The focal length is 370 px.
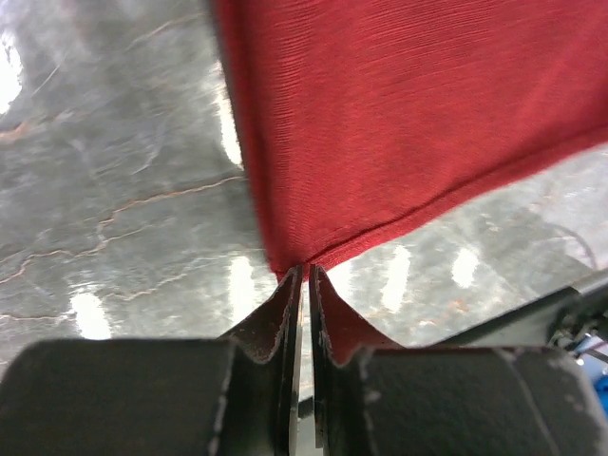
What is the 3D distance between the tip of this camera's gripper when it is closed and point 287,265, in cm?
1.6

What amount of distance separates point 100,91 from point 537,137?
0.205 metres

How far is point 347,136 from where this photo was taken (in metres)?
0.144

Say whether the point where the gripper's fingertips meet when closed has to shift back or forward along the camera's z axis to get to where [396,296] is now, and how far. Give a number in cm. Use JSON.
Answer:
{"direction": "forward", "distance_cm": 7.5}

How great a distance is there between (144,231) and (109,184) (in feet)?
0.067

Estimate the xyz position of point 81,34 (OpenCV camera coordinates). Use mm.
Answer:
(-58, -49, 93)

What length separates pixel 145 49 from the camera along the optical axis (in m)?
0.101

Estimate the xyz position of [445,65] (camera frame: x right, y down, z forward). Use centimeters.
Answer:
(5.4, -6.5, 14.6)

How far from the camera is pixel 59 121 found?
3.95 inches

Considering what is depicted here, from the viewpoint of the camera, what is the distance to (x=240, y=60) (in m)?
0.112

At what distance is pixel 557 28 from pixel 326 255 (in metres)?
0.143

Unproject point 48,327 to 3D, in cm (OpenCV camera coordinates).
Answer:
(-9.2, 3.5, 13.0)

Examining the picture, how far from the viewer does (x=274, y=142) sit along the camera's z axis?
12.9 cm

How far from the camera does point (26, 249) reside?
4.47 inches

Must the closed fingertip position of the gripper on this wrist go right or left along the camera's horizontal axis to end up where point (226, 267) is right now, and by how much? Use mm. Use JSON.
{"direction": "left", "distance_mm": 32}

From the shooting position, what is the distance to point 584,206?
0.280m

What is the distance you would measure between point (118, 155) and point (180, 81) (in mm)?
29

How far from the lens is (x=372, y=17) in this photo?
0.403 feet

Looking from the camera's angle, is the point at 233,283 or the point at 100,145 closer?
the point at 100,145

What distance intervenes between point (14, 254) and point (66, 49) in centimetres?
6.3

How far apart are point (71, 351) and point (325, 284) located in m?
0.096

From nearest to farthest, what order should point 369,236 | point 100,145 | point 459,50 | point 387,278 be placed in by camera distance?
point 100,145
point 459,50
point 369,236
point 387,278

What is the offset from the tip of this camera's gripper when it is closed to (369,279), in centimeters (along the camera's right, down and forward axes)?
(3.4, 0.9, 5.2)

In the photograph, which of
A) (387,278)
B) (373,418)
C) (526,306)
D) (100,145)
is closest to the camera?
(373,418)

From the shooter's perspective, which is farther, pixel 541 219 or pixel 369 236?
pixel 541 219

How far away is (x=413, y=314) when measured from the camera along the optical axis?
24.5 cm

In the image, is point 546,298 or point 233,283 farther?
point 546,298
